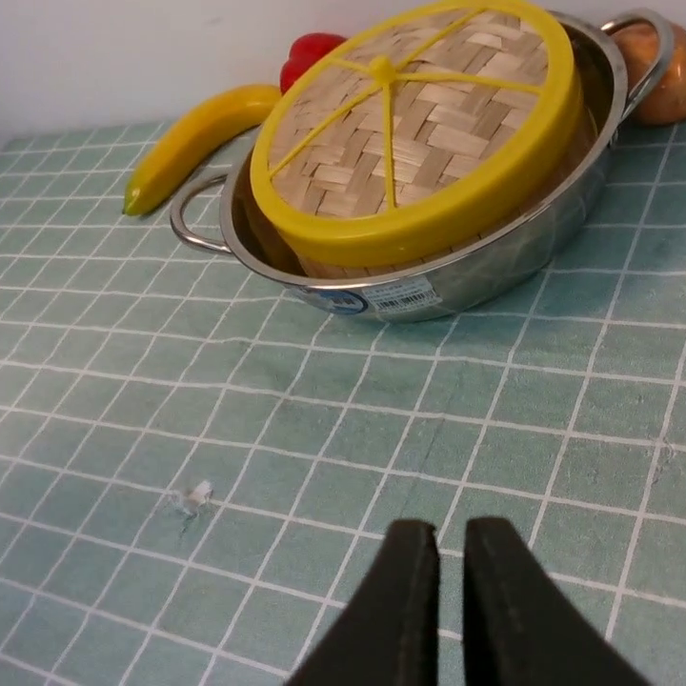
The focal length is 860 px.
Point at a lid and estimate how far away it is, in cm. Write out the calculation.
Location: (413, 139)
Edge pixels: (262, 211), (572, 62)
Span in the image = √((572 - 262)² + (211 - 62)²) = 344 px
Physical span ≈ 20.1 cm
Depth = focal length · physical span / span in the image = 860 · 20.1 / 344 = 50.2 cm
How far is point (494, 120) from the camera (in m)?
0.490
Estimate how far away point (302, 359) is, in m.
0.564
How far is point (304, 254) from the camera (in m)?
0.508
